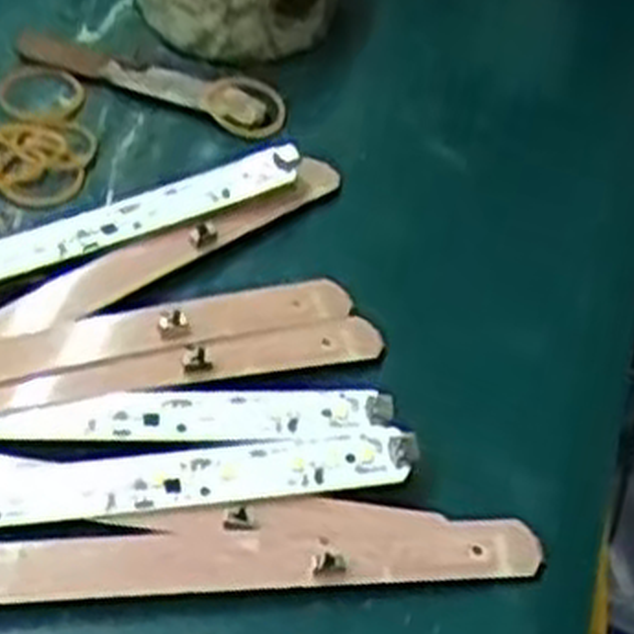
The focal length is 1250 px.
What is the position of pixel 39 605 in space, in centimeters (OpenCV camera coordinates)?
(-7.4, 7.7, 32.5)

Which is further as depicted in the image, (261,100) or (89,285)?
(261,100)

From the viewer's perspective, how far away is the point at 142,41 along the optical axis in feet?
1.672

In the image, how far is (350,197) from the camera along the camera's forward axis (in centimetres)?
46.1

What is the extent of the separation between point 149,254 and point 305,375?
7.3cm

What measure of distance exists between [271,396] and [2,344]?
3.33 inches

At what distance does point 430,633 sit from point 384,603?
0.015 meters

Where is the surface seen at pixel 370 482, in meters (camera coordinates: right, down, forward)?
(0.015, 0.047, 0.355)

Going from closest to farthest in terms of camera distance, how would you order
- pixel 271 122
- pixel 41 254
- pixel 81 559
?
pixel 81 559
pixel 41 254
pixel 271 122

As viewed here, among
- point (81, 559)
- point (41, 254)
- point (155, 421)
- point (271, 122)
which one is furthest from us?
point (271, 122)

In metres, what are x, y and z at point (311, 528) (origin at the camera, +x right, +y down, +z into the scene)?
(-0.002, 0.059, 0.345)

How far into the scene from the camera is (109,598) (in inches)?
12.86

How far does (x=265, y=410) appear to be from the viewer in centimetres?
36.7

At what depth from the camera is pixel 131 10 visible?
1.686 ft

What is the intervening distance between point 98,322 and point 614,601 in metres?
0.494

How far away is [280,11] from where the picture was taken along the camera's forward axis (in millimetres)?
502

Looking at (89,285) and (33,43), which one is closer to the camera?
(89,285)

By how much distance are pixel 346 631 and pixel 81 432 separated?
9.7 cm

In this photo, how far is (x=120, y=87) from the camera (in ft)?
1.613

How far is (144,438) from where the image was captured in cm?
36.1

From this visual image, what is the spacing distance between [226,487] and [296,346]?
6.3cm

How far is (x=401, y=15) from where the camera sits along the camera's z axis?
1.898ft

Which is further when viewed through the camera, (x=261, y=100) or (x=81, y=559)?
(x=261, y=100)
